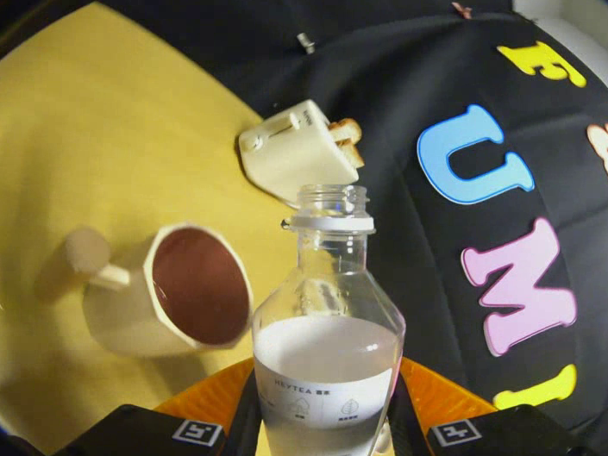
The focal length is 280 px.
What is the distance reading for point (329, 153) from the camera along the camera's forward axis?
18.05 inches

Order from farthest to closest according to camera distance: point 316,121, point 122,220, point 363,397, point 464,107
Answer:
point 464,107 > point 316,121 > point 122,220 > point 363,397

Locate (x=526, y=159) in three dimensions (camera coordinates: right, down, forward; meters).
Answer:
(0.629, -0.241, 0.606)

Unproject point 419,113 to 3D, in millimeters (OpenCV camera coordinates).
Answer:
(352, -422, 770)

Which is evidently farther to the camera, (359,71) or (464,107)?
(359,71)

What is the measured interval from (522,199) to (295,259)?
0.63 metres

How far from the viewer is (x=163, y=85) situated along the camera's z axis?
1.283 ft

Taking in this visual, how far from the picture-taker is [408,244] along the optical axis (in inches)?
27.82

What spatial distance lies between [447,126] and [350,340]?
0.86 metres

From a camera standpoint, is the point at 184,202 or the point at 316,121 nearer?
the point at 184,202

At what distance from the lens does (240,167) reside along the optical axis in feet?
1.63

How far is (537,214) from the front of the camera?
22.42 inches

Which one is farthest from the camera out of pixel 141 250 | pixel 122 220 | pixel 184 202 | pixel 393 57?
pixel 393 57

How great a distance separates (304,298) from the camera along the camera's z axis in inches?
3.91

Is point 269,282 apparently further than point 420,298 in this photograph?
No

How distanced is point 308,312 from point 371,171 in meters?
0.76

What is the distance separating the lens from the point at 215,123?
0.49 m

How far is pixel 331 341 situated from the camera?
0.292 ft

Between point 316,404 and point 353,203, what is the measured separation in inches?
3.42

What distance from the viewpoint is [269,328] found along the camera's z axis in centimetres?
9.9

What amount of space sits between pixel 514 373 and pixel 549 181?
24.80 inches

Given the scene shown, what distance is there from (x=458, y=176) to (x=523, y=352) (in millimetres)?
593

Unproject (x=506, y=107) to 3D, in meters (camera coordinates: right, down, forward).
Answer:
(0.630, -0.464, 0.653)
